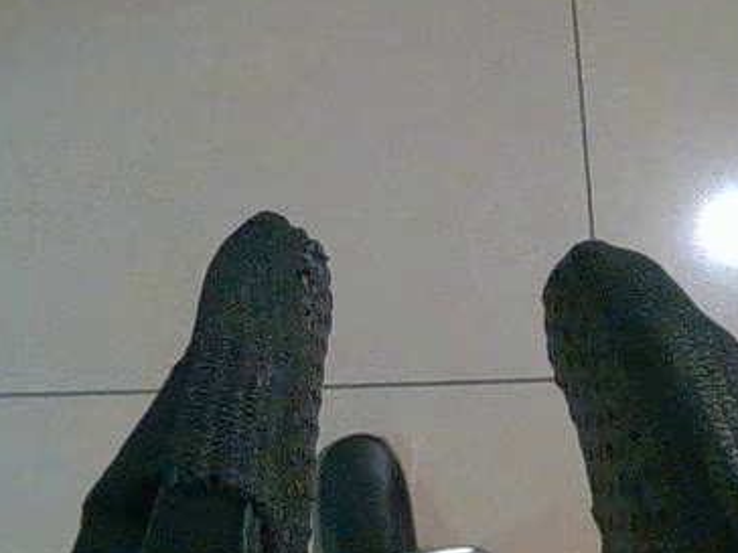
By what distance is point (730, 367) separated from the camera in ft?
0.24

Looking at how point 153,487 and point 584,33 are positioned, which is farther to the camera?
point 584,33

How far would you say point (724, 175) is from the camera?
68.6 centimetres

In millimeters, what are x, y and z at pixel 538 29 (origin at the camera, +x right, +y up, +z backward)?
(144, 211, -692)

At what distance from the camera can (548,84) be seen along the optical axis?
68.7 centimetres

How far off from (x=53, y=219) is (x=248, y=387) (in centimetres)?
65.8

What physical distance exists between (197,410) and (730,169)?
2.305ft

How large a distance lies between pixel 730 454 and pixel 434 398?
1.951 ft

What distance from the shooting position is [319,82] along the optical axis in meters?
0.69

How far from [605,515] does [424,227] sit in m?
0.59

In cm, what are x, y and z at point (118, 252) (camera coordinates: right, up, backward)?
(-20.3, 2.0, -67.3)

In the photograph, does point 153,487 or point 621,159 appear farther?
point 621,159

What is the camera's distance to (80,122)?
2.247 ft

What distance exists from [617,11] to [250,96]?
32.3 cm

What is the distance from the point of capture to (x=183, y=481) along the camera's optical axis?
2.46 inches

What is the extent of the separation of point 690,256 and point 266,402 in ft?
2.19

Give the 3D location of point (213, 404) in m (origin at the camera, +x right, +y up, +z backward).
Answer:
(-0.013, -0.010, -0.069)

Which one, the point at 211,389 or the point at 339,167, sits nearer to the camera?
the point at 211,389

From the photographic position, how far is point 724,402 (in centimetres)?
6.9

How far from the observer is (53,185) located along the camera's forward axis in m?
0.68

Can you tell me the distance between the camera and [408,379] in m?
0.66
